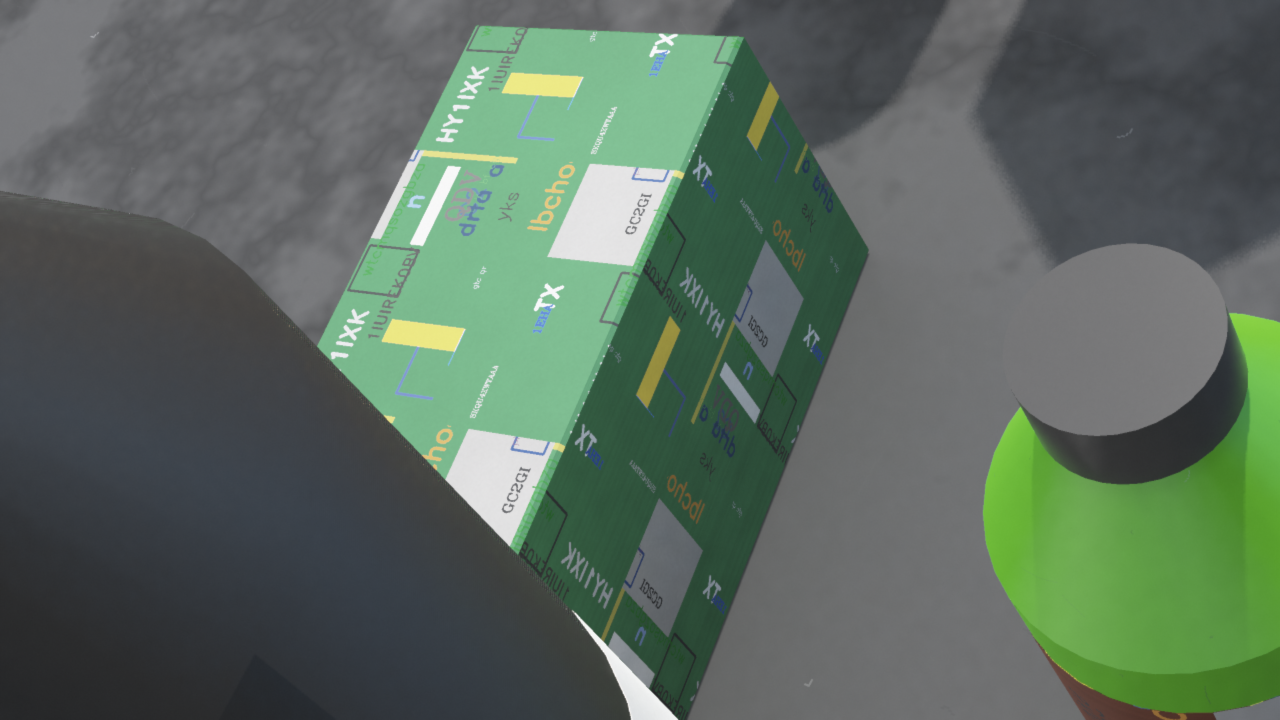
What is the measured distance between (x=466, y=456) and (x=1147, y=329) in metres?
0.152

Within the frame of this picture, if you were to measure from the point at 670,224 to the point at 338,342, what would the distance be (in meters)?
0.070

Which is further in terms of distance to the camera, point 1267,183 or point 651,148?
point 1267,183

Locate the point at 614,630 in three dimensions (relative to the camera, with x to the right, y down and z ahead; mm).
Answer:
(-5, 51, 428)

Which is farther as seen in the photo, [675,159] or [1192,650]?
[675,159]

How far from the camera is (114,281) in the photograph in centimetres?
21.0

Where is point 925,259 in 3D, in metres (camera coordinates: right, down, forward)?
(0.061, -0.022, 0.492)

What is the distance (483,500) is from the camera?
0.407 metres

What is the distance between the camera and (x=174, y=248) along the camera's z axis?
0.224 meters

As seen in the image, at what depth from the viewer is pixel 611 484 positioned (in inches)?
16.60

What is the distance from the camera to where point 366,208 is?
574 millimetres

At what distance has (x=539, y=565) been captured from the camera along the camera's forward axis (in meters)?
0.405

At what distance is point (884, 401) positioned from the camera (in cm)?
47.7

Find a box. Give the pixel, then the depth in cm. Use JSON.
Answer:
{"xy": [607, 318], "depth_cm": 41.8}

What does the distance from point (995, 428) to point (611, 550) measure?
0.089m

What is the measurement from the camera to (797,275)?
473 millimetres

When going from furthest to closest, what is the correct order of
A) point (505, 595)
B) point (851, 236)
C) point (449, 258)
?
1. point (851, 236)
2. point (449, 258)
3. point (505, 595)

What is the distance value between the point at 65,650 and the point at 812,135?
35.3 centimetres
